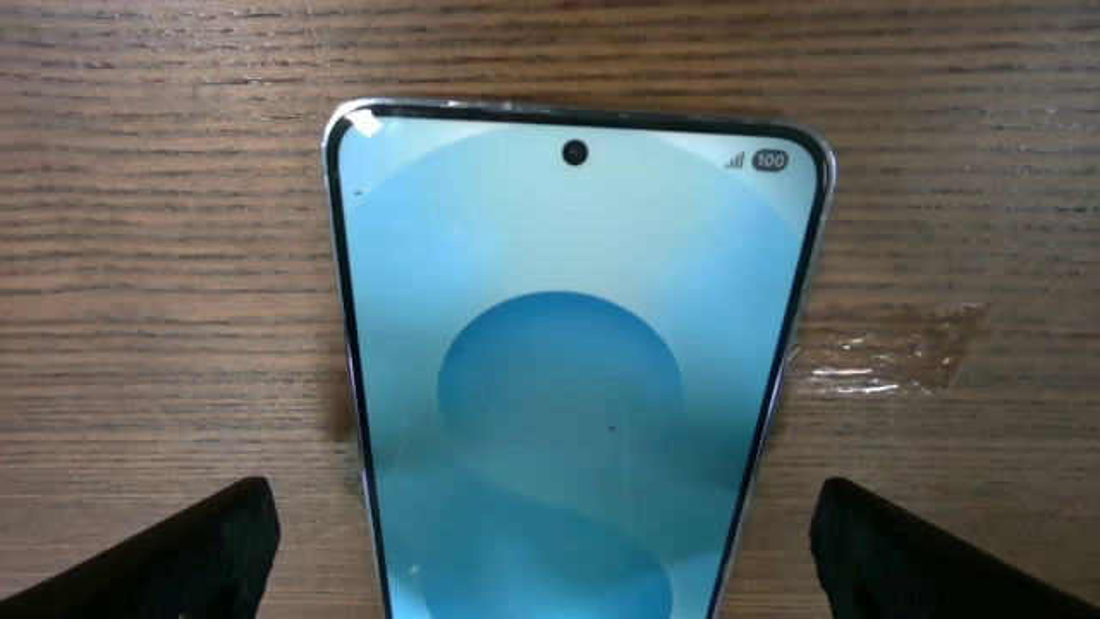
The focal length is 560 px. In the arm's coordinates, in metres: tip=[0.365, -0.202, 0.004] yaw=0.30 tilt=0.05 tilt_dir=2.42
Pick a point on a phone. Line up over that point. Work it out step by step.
Phone: pixel (576, 379)
Where the gripper would land: (546, 483)
Gap right in the image ≈ 0.005 m
Gap up in the image ≈ 0.023 m
Image right, in the arm's axes = (cos(yaw), sin(yaw)) = (cos(0.30), sin(0.30)) = (0.955, 0.296)
Image up, in the arm's axes = (-sin(yaw), cos(yaw)) = (-0.296, 0.955)
Move = gap right × image right + gap up × image up = 0.005 × (0.955, 0.296) + 0.023 × (-0.296, 0.955) = (-0.002, 0.023) m
Goal = tip + move = (0.365, -0.202) + (-0.002, 0.023) = (0.363, -0.179) m
Distance to move = √((-0.002)² + 0.023²) = 0.023 m
Lined up before moving (within 0.02 m)? 0.023 ≥ 0.02, so no
